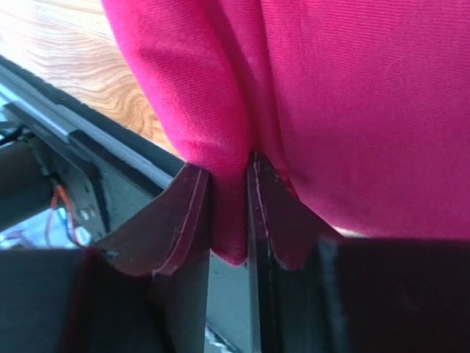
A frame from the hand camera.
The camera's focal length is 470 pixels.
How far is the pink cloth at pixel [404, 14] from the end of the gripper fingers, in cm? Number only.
7.3
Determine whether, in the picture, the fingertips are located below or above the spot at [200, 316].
above
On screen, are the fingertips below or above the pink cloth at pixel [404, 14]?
below
